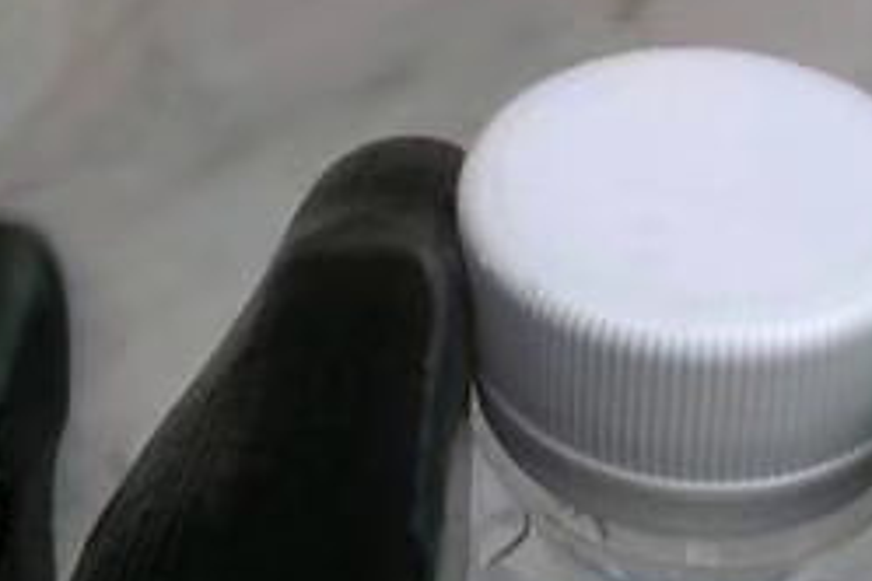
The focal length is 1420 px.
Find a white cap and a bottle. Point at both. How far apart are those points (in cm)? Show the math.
White cap: at (709, 236), depth ~ 7.8 cm
Bottle: at (786, 306), depth ~ 7.4 cm
Gap in the image plane ~ 0.5 cm
Depth gap = 7.8 - 7.4 = 0.4 cm
Distance = sqrt(gap in the image plane**2 + depth gap**2) = sqrt(0.5**2 + 0.4**2) = 0.6 cm
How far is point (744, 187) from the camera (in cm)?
8.2
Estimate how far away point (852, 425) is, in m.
0.077
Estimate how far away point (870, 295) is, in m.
0.074
